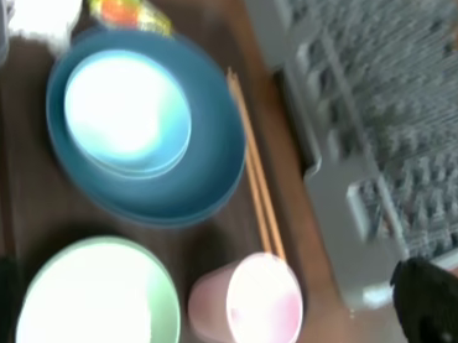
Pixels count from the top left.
Suppose a toy car drives from the green bowl located at (103,281) straight to the photo's right side. Does it have to cross the middle of the photo?
1: no 2: yes
=> 2
If the goal is to get the green bowl located at (103,281) farther from the photo's vertical midline, should I tap its right or left side?
1: left 2: right
=> 2
